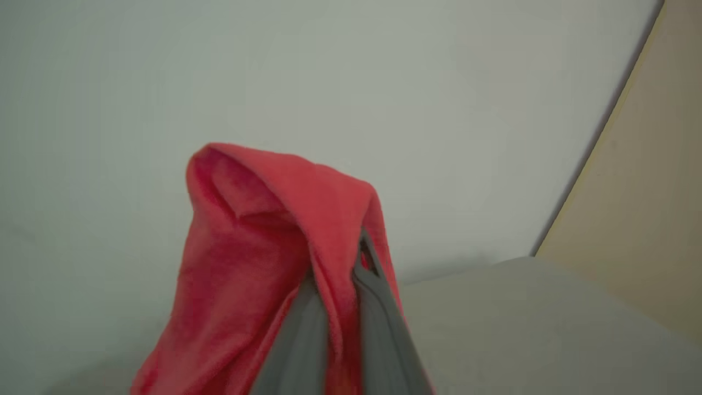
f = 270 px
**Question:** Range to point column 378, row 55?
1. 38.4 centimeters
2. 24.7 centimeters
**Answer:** 1

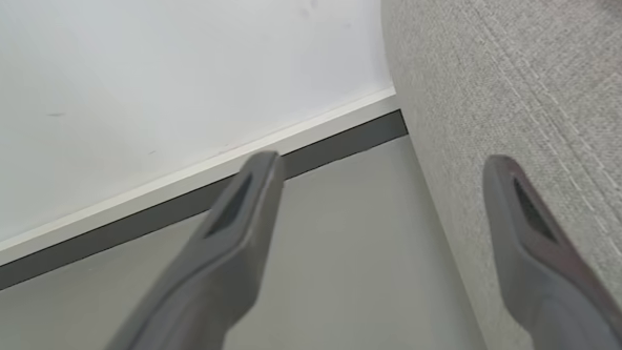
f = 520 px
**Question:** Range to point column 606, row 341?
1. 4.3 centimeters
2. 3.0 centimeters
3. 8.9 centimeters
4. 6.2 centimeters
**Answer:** 4

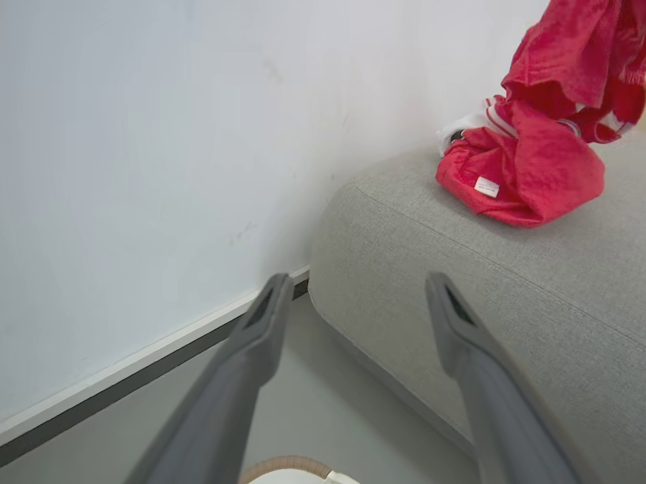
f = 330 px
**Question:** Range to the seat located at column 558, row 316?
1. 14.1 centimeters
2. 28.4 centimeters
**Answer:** 2

